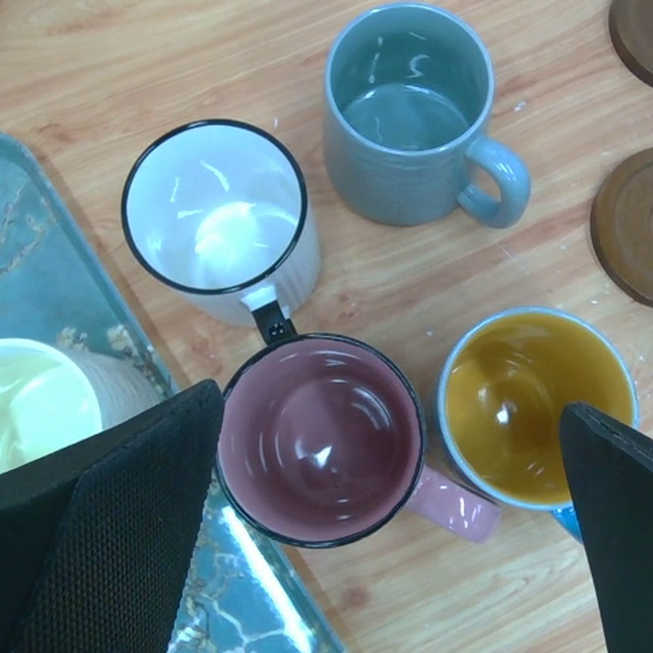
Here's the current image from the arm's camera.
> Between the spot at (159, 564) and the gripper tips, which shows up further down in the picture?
the spot at (159, 564)
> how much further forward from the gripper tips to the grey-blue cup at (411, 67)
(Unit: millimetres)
280 millimetres
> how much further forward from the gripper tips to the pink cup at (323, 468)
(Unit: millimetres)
77 millimetres
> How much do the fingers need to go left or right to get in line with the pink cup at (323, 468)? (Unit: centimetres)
4.1 centimetres left
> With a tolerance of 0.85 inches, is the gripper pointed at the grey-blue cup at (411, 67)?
no
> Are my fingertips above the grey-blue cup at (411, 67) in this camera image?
no
